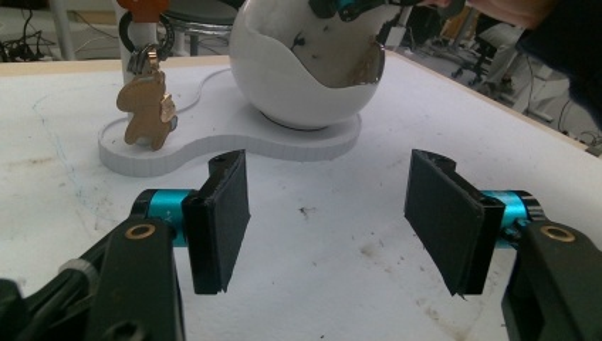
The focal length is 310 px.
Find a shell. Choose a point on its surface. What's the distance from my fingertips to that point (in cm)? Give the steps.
Where the fingertips would meet: pixel (327, 191), depth ≈ 11.4 cm
Shell: pixel (298, 85), depth ≈ 23.1 cm
Forward = object depth − fingertip depth = 23.1 − 11.4 = 11.7 cm
Right of the fingertips ≈ -1.1 cm
Down from the fingertips ≈ -7.1 cm
Total distance = √(forward² + right² + down²) = √(11.7² + (-1.1)² + (-7.1)²) = 13.7 cm
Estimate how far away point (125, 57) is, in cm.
18.1
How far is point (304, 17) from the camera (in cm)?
28.4
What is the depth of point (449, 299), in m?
0.192
